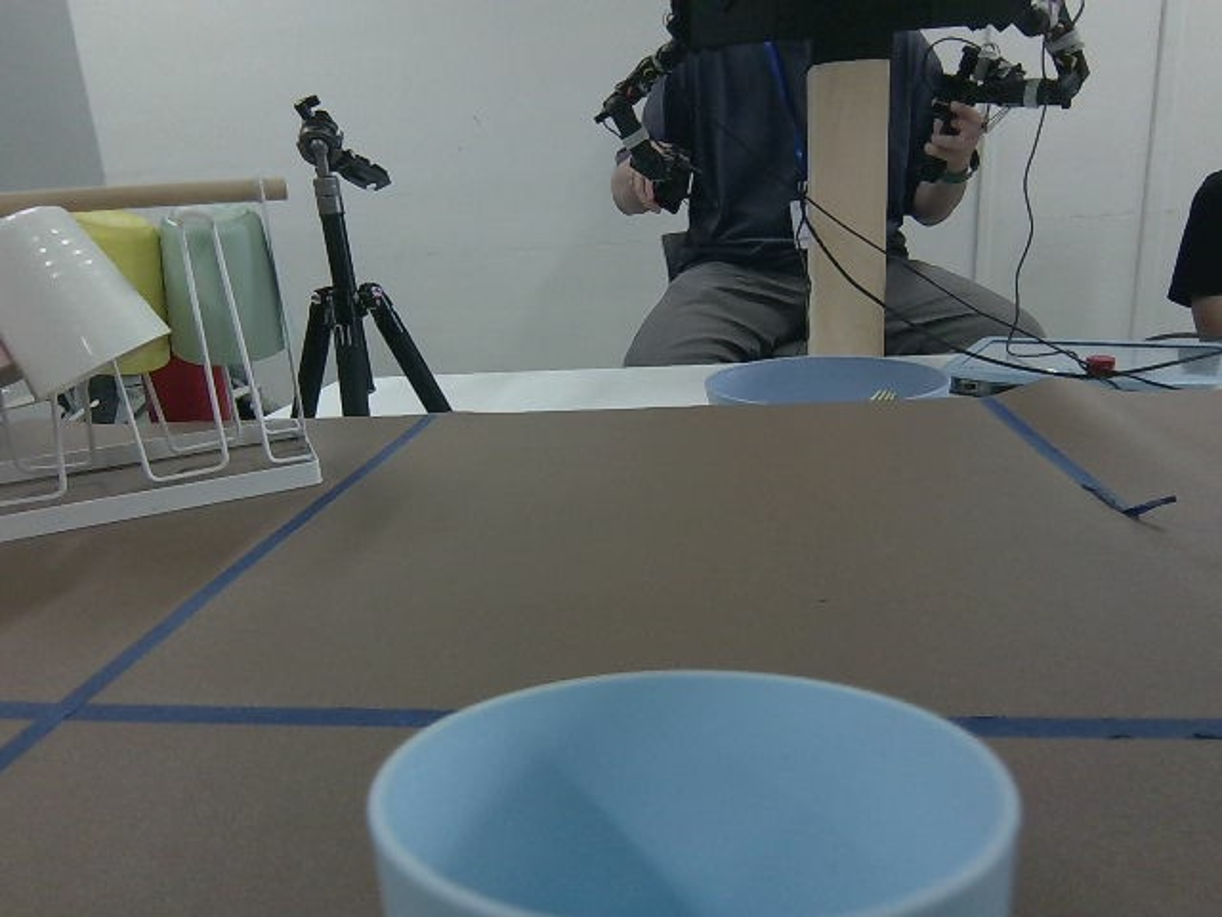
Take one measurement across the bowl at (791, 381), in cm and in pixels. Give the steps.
Real size ≈ 19.7 cm
Edge pixels: (705, 384), (943, 373)
Size in pixels = √((943 − 705)² + (384 − 373)²) = 238 px
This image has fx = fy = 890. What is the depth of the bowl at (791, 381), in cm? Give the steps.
Depth = focal length × real size ÷ size in pixels = 890 × 19.7 ÷ 238 = 73.7 cm
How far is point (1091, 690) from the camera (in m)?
0.275
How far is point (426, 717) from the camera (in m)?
0.284
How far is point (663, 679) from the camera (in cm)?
19.2
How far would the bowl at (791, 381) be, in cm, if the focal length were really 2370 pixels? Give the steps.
Depth = focal length × real size ÷ size in pixels = 2370 × 19.7 ÷ 238 = 196.2 cm
